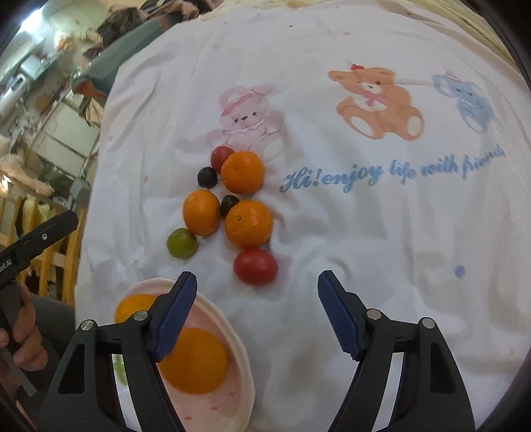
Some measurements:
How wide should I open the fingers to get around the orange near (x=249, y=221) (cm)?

Around 4.1 cm.

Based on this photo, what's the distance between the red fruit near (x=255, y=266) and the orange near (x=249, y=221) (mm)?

Around 37 mm.

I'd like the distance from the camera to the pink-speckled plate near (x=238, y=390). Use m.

Around 0.134 m.

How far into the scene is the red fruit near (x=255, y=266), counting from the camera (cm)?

Around 16.1 cm.

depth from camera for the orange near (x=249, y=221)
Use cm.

Around 16.7 cm.

